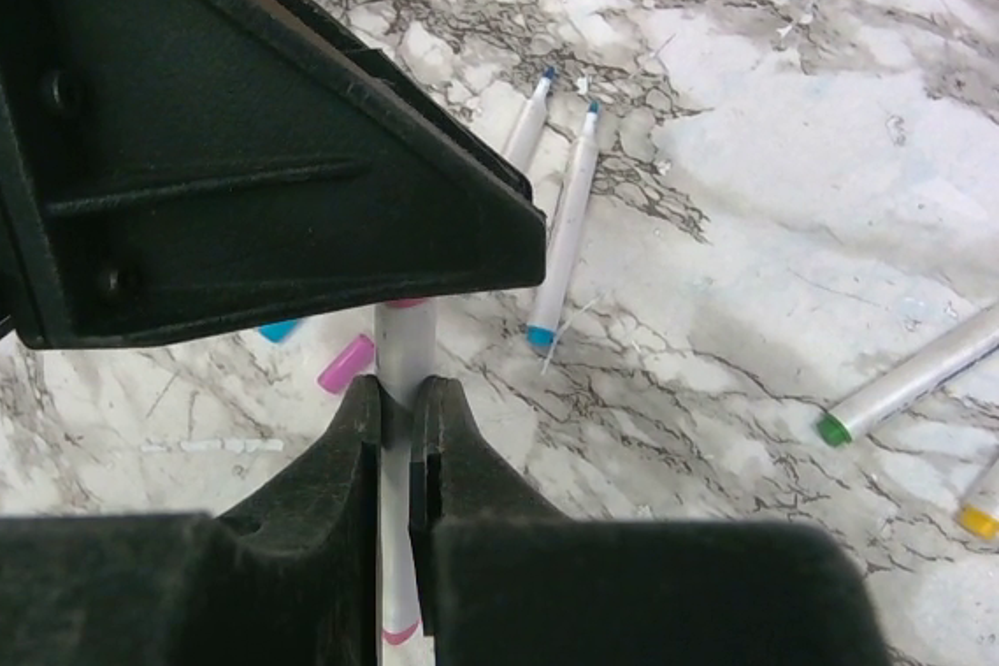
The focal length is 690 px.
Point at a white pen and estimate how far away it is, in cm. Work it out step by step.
Pixel: (564, 246)
Endpoints: (538, 348), (598, 104)
Span in the image = √((598 − 538)² + (348 − 104)²) = 251 px
Real span ≈ 11.2 cm
Distance from the camera = focal length × real span ÷ span in the image = 690 × 11.2 ÷ 251 = 30.8 cm
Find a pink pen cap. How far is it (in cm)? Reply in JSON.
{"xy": [357, 357], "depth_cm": 32.7}
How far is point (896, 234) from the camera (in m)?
0.26
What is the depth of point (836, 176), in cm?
27.3
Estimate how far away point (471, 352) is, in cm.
31.5
